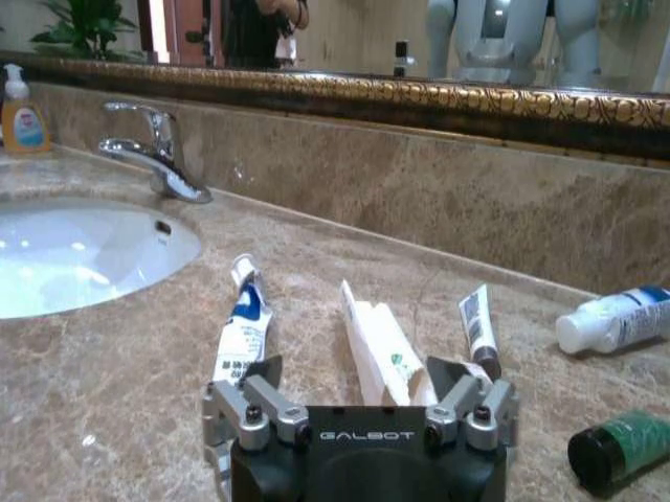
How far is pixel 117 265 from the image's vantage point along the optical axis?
56.9 centimetres

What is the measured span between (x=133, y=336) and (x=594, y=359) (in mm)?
421

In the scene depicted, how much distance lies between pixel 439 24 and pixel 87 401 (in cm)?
134.2

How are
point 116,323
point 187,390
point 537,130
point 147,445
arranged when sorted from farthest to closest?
point 537,130 > point 116,323 > point 187,390 > point 147,445

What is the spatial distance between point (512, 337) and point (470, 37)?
38.96 inches

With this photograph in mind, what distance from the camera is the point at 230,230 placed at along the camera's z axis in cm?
52.7

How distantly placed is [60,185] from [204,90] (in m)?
0.332

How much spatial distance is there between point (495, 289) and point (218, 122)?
0.543 m

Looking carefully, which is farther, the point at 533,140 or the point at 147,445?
the point at 533,140

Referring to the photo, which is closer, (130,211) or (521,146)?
(521,146)

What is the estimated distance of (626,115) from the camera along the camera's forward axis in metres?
0.368

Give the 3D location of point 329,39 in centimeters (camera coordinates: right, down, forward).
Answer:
(-5.8, -115.2, 239.2)

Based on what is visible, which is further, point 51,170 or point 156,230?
point 51,170

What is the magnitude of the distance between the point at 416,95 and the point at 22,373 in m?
0.469

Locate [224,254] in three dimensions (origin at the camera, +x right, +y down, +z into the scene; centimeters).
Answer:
(-15.1, -0.3, 45.5)

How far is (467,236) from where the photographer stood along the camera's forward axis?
1.556ft

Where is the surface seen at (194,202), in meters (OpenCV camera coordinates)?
(-0.263, -0.076, 0.625)

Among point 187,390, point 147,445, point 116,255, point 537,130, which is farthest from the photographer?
point 116,255

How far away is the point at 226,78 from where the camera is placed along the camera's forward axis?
628 mm

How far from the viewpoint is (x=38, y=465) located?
0.654ft

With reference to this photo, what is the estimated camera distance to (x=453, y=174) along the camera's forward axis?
470mm

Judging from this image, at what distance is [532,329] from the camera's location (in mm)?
348

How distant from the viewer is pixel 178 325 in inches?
12.57
